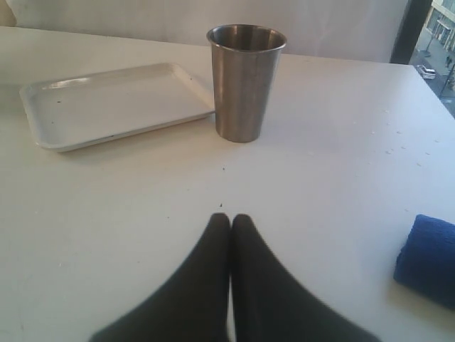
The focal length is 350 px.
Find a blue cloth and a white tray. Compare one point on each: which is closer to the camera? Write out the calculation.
Blue cloth: at (425, 260), depth ≈ 27.0 cm
White tray: at (75, 113), depth ≈ 49.1 cm
Depths: 27.0 < 49.1
Closer to the camera: blue cloth
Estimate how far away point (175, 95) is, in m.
0.55
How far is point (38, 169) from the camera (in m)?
0.39
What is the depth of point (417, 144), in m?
0.47
